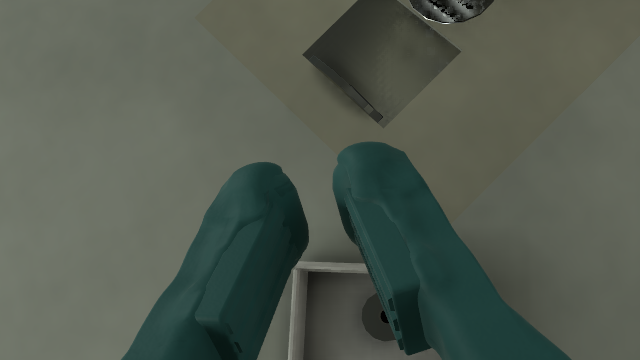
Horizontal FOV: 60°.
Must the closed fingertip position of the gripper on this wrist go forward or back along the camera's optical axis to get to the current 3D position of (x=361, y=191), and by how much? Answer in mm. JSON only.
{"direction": "back", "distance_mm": 19}

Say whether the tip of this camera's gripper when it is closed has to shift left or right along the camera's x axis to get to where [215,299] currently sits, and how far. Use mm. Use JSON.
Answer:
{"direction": "left", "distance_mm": 17}

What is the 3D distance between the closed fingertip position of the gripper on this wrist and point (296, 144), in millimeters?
157

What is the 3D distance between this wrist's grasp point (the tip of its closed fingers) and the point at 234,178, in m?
0.020

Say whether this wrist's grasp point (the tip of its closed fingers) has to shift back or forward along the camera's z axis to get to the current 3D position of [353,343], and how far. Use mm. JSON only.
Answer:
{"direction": "forward", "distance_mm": 124}

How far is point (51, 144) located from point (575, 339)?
0.919 ft

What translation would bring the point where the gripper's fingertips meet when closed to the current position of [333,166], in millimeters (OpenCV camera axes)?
(6, -10, 149)

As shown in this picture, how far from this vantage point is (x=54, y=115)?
0.312 m

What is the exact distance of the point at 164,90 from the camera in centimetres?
30.1

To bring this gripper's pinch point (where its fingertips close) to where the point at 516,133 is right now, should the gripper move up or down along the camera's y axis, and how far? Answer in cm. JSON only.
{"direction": "up", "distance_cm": 2.5}

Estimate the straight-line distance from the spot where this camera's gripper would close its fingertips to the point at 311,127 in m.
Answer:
0.158

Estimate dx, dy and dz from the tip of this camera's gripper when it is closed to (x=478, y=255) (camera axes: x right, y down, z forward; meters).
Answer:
(0.071, 0.031, 0.125)

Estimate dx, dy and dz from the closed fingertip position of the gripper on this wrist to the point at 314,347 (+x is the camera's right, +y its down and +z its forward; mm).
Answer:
(-3, 72, 127)

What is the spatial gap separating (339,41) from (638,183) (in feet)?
0.508

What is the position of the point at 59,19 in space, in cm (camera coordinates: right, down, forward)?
(-15.3, -9.5, 32.7)

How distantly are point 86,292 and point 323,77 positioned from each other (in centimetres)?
16.3

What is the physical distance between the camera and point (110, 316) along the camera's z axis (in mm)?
276

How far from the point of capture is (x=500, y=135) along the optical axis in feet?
0.848

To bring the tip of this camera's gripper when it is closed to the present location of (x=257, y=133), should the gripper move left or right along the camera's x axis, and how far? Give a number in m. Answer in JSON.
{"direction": "left", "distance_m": 0.032}

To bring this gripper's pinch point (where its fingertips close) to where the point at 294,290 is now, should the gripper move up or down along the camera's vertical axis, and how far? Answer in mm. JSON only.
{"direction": "down", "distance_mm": 45}
